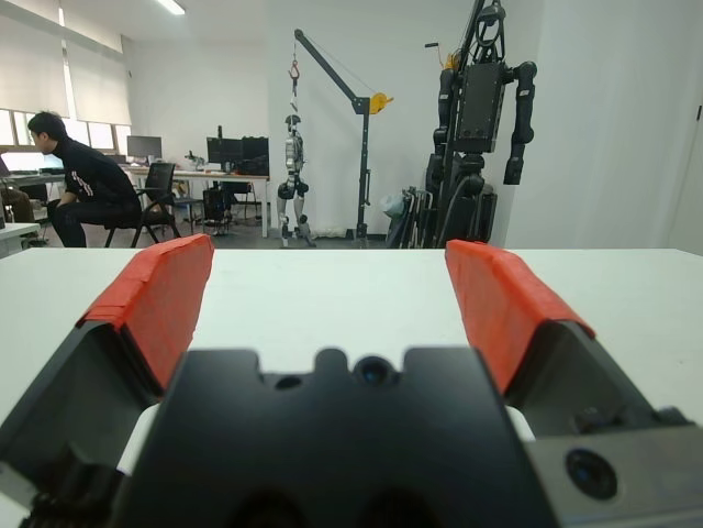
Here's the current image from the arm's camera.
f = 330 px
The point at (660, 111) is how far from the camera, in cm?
About 219.8 centimetres.
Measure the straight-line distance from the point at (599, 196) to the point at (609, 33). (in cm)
About 106.6 centimetres.
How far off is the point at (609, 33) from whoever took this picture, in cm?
About 207.8 centimetres.
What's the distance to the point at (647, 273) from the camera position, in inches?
About 25.1 inches.
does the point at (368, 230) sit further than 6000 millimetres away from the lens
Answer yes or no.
No.
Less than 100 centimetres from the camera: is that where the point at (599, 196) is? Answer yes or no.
No.
